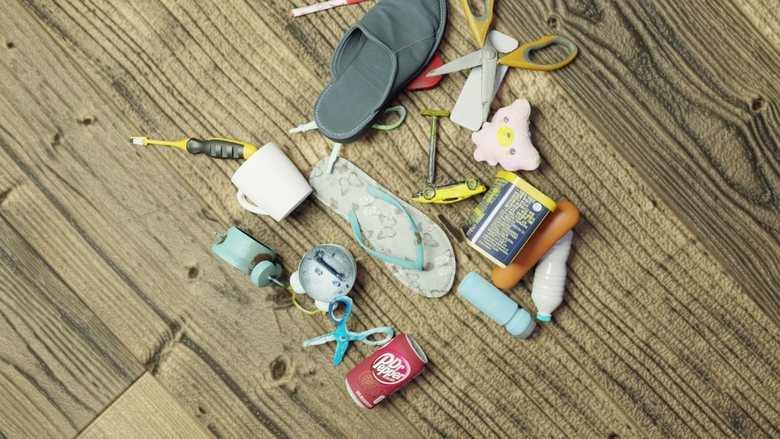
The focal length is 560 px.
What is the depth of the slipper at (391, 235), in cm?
80.8
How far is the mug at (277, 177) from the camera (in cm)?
80.7
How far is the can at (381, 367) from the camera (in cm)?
81.7
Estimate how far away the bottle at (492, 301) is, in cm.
81.3
